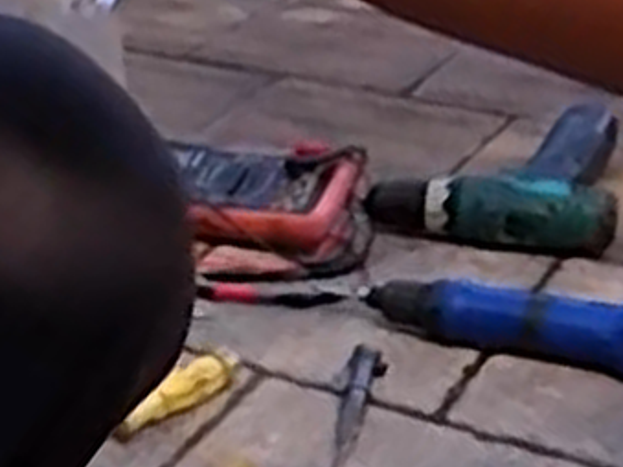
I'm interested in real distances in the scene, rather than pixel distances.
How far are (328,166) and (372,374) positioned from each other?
21.8cm

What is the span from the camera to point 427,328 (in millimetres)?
991

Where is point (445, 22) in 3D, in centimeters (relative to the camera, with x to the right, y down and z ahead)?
(3.1, -4.8, 33.7)

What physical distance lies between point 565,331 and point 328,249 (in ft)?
0.760

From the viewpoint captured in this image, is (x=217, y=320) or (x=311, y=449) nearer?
(x=311, y=449)

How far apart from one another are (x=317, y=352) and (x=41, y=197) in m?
0.614

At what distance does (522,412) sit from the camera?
918 mm

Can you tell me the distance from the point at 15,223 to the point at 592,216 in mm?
754

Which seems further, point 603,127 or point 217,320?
point 603,127

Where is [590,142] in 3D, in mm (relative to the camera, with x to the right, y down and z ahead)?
(228, -74, 1200)

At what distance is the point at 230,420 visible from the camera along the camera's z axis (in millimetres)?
917

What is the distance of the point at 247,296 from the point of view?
1044 mm

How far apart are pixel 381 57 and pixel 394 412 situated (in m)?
0.689

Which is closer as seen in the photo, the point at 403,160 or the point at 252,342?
the point at 252,342

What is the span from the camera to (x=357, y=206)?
113.3 cm

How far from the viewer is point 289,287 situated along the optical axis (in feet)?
3.434

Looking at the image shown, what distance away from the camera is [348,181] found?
111.4cm

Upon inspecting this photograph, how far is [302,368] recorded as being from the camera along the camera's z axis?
96.6 centimetres

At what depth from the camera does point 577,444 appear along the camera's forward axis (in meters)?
0.891

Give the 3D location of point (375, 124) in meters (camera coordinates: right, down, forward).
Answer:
(0.059, -0.101, 1.339)

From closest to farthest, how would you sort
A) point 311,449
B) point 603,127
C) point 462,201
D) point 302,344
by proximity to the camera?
point 311,449 → point 302,344 → point 462,201 → point 603,127

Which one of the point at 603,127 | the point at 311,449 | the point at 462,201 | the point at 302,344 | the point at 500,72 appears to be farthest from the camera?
the point at 500,72
